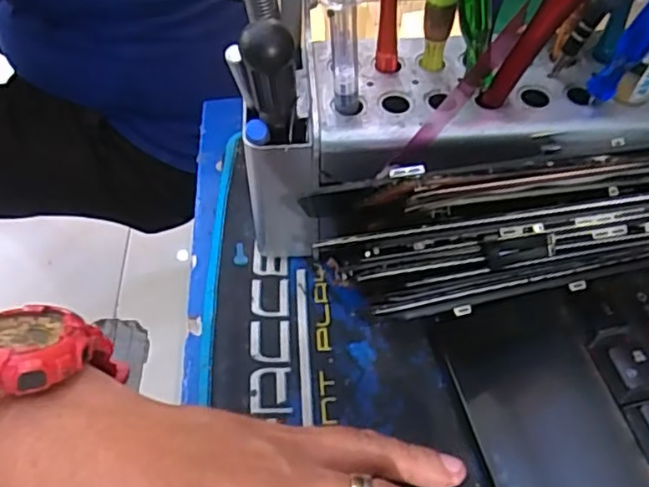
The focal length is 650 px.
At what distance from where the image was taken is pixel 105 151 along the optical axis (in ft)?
2.589

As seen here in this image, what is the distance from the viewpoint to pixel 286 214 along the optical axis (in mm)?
309

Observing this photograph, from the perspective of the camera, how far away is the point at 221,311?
0.319m

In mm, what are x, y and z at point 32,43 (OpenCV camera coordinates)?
(-352, -241, 762)

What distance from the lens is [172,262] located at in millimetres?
1492

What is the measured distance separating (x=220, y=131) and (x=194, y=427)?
212 mm

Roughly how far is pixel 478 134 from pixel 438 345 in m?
0.099

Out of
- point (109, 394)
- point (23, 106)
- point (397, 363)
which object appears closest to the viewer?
point (109, 394)

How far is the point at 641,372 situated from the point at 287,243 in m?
0.168

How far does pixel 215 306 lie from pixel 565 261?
164mm

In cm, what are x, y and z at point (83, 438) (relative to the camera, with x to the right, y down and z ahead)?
(-8.1, 6.6, 22.1)

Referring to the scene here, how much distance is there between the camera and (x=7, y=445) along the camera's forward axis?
0.719ft

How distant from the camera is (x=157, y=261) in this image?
4.863 ft

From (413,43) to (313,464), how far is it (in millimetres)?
192

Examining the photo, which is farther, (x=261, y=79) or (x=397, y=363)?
(x=397, y=363)

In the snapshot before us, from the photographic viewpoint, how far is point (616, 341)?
275 mm

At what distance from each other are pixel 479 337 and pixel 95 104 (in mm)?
661

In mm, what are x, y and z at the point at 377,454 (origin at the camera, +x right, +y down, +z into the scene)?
(20, 79, 247)

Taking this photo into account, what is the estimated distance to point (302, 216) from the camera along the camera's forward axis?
0.312 m

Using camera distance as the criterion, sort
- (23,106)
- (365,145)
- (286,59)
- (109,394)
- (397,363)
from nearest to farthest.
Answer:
1. (286,59)
2. (109,394)
3. (365,145)
4. (397,363)
5. (23,106)

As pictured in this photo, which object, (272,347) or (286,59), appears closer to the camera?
(286,59)

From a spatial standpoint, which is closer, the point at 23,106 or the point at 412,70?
the point at 412,70

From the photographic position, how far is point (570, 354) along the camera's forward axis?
11.02 inches
